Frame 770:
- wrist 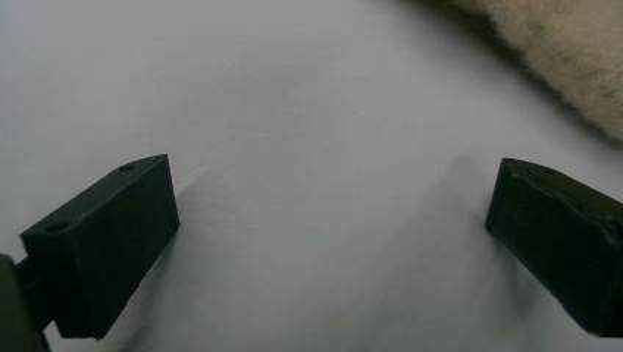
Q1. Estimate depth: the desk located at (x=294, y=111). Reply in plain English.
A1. 4.4 in.

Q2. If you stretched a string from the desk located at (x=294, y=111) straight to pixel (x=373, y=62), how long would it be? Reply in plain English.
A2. Around 1.5 in, point to point.

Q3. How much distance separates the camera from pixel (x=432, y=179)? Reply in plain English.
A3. Around 4.1 in.

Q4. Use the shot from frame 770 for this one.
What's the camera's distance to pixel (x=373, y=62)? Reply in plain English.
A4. Pixel (x=373, y=62) sits about 4.8 in away.

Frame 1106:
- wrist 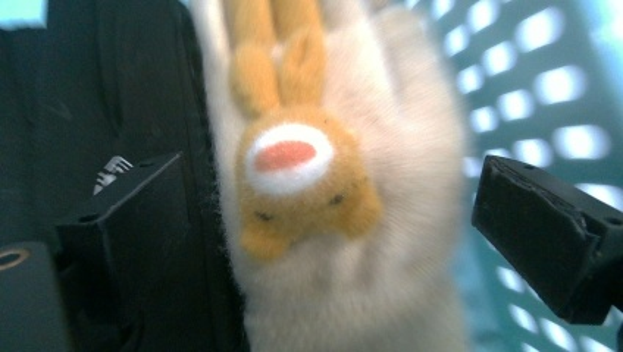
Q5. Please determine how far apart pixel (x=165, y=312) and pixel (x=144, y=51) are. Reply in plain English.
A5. roughly 3.5 in

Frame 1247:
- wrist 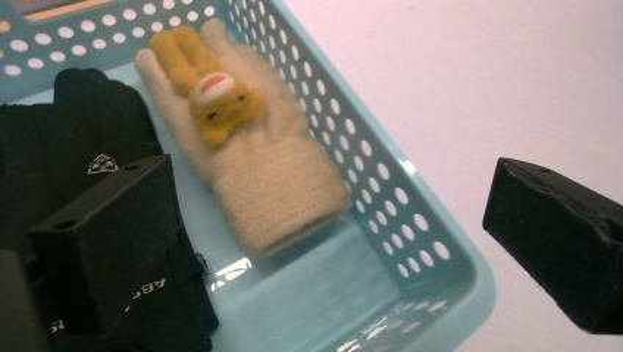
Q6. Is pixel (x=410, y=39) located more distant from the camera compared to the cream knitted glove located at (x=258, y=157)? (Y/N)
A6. Y

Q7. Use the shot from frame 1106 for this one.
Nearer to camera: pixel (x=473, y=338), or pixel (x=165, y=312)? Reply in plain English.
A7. Pixel (x=165, y=312) is closer to the camera.

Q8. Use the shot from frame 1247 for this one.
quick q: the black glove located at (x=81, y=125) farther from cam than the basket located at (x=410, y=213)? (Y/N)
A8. Y

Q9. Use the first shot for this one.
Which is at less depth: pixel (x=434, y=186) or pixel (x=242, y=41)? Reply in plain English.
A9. Pixel (x=434, y=186) is closest.

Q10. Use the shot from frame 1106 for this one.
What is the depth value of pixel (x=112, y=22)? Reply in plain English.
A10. It's about 4.4 in away.

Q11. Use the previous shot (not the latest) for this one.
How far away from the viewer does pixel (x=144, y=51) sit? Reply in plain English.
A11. Approximately 4.4 in.

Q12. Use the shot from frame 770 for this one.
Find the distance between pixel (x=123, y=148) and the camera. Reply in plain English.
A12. 4.1 in.

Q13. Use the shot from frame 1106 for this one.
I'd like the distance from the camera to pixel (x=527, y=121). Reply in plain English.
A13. It's roughly 3.6 in from the lens.

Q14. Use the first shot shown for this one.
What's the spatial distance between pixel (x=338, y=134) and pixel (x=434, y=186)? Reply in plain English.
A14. It's about 1.4 in.

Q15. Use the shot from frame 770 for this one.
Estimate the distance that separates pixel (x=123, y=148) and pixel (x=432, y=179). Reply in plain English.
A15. Around 4.0 in.

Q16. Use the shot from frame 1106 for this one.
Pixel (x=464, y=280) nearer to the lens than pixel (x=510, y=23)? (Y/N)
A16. N

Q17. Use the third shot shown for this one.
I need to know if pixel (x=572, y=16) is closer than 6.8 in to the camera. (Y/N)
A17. N

